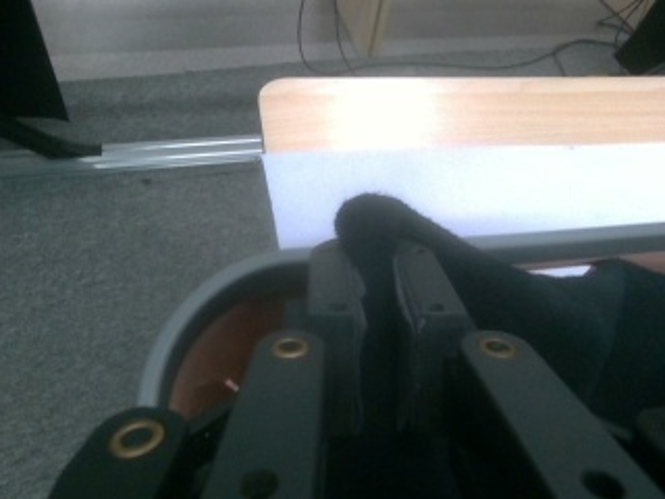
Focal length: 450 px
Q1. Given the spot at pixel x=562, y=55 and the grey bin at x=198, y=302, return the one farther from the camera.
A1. The spot at pixel x=562, y=55.

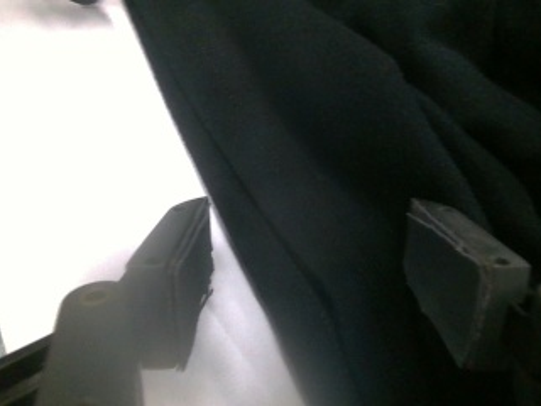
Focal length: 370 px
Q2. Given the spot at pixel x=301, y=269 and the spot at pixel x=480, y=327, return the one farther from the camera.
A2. The spot at pixel x=301, y=269.

